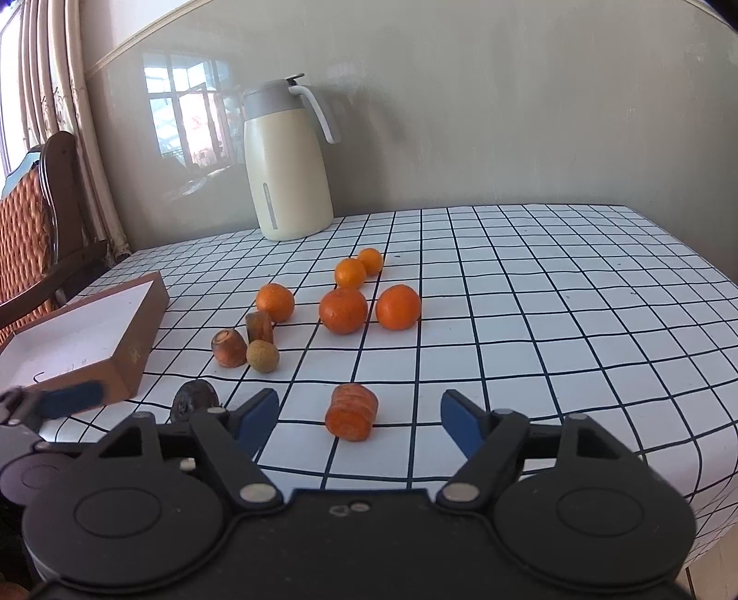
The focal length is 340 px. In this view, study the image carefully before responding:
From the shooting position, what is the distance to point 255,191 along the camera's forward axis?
0.535 metres

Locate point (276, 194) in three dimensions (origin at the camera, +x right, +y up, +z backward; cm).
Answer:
(-14.0, 19.2, -52.0)

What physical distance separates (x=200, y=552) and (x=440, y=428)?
0.180 metres

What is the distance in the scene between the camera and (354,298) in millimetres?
295

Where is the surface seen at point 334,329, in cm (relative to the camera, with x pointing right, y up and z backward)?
(-2.4, -1.3, -29.7)

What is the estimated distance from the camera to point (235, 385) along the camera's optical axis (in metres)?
0.266

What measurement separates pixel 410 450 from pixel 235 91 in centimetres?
71.1

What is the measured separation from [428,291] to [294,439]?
20.6 centimetres

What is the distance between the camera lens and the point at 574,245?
15.47 inches

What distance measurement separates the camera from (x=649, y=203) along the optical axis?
1.704 feet

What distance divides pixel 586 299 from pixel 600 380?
11.7 centimetres

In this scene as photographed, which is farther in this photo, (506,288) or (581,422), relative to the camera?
(506,288)

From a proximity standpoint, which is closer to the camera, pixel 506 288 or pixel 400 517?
pixel 400 517

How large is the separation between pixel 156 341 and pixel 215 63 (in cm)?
58.6

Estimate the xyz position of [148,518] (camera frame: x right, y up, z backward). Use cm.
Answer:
(-3.7, -3.5, -4.3)

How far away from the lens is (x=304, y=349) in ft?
0.971

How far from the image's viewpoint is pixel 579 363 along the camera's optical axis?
219 millimetres

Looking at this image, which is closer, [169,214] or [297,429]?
[297,429]

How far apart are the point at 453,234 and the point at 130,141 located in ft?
2.614

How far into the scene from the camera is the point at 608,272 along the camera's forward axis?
321 mm

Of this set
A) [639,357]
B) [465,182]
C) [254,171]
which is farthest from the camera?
[465,182]

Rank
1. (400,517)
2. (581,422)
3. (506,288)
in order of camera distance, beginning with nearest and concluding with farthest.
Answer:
(400,517)
(581,422)
(506,288)

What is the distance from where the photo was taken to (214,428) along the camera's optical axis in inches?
3.10
